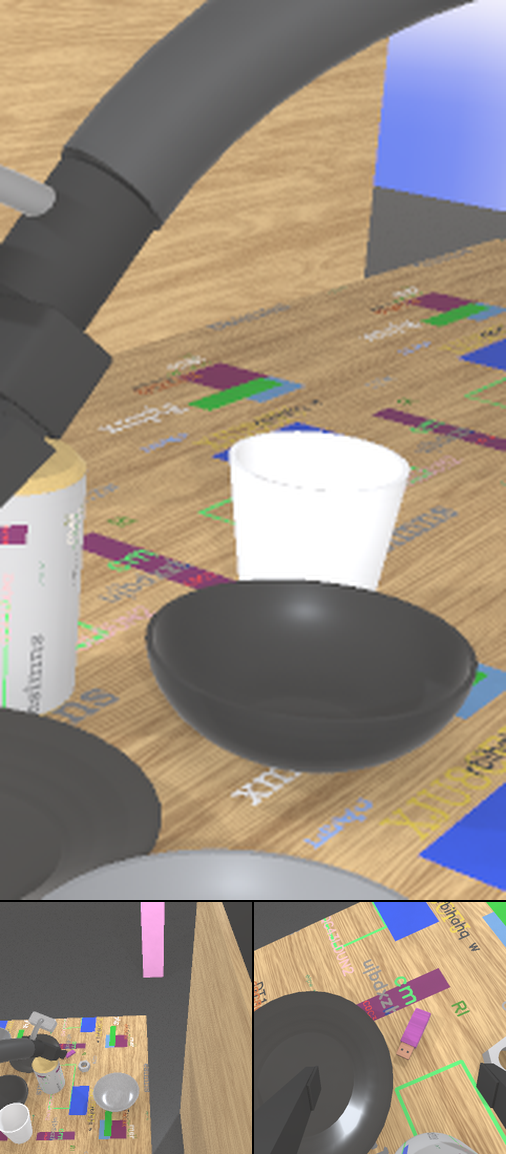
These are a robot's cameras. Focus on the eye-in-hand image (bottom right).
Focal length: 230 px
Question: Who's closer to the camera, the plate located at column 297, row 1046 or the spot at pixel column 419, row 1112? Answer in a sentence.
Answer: The closer one is the spot at pixel column 419, row 1112.

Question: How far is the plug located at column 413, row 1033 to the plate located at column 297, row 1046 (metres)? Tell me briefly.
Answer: Roughly 0.110 m in a straight line.

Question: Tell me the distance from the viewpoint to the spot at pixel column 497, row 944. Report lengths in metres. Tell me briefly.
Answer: Around 0.224 m.

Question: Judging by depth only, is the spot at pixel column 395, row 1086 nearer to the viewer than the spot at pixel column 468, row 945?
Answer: Yes.

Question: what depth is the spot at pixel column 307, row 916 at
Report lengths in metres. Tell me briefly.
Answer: Estimated at 1.179 m.

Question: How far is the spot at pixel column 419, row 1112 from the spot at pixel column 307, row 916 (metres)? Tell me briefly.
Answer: About 1.257 m apart.

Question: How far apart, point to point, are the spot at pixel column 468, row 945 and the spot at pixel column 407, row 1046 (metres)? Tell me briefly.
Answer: Close to 0.121 m.

